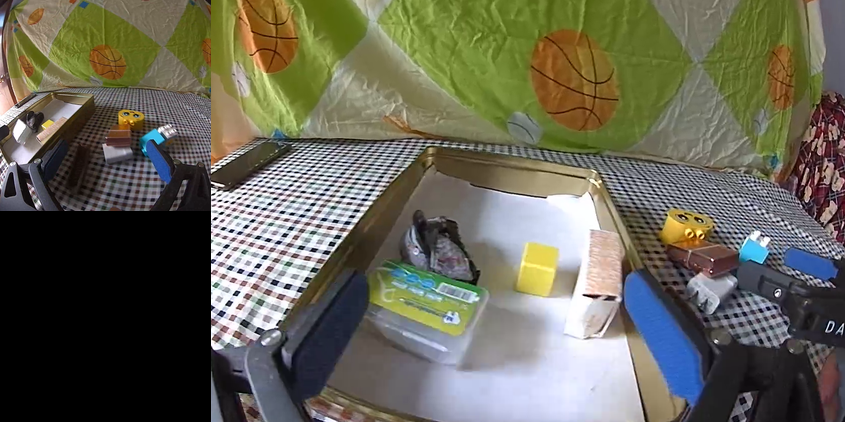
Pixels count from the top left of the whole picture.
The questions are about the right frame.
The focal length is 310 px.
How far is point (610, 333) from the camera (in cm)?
18.8
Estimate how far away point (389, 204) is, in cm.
25.4
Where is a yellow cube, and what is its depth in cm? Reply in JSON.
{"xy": [537, 267], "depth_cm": 20.9}
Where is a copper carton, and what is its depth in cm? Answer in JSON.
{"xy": [598, 281], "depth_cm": 17.7}
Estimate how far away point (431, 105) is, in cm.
47.7
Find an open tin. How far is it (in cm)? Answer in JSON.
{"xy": [424, 162], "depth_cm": 33.7}
